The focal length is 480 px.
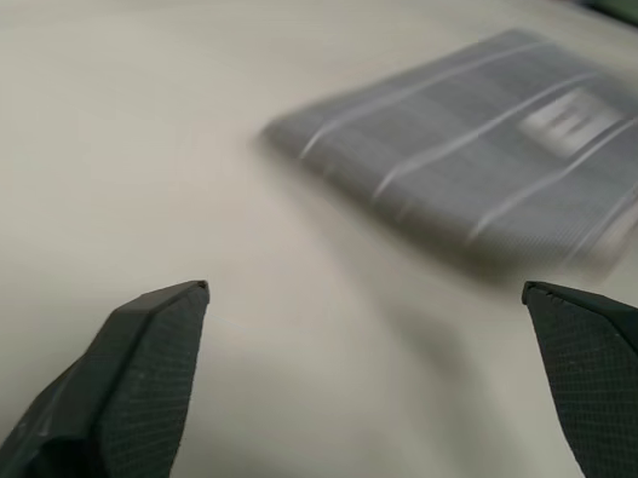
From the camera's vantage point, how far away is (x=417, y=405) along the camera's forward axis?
10.6cm

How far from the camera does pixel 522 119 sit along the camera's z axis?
253mm

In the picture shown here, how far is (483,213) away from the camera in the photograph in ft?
0.56

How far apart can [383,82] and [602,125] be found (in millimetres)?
135

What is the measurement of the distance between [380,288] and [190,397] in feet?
0.23

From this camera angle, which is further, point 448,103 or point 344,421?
point 448,103

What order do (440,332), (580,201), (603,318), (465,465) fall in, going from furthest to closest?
(580,201)
(440,332)
(465,465)
(603,318)

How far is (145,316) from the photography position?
0.07 metres

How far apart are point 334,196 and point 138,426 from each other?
112mm

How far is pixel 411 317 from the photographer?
130 millimetres

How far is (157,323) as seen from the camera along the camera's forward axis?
73 millimetres

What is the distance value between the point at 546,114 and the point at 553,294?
0.20m

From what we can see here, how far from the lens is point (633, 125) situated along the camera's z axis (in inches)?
11.30

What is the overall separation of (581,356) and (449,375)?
37 mm

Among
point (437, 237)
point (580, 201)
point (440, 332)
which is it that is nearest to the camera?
point (440, 332)

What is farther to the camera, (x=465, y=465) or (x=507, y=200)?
(x=507, y=200)

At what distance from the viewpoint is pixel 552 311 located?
9.3 centimetres

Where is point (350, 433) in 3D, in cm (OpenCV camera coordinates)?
(0.6, 3.9, 9.3)

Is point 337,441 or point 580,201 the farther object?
point 580,201

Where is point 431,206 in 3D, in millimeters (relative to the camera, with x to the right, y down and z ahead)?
(40, -11, 169)

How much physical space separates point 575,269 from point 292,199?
98mm

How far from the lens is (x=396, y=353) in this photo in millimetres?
118

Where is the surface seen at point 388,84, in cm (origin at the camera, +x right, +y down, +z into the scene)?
(3.5, -7.8, 24.5)
